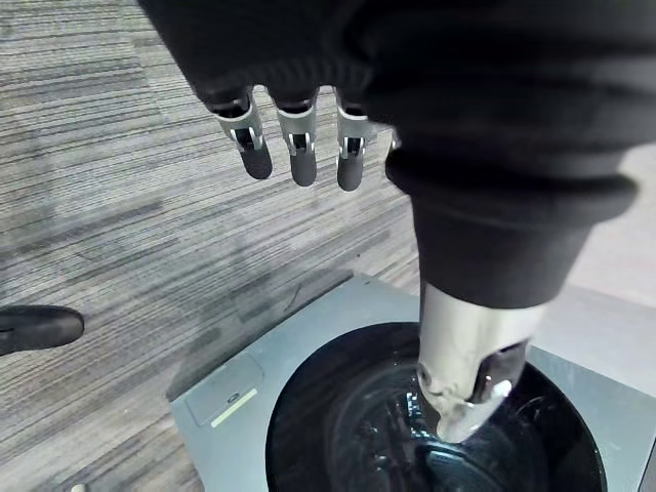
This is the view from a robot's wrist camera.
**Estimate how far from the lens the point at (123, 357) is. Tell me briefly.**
Roughly 56.2cm.

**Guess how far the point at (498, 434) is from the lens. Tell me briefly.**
Somewhere near 45.1cm.

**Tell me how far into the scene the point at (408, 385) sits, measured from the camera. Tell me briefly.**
The point at (408, 385) sits about 53.5cm away.

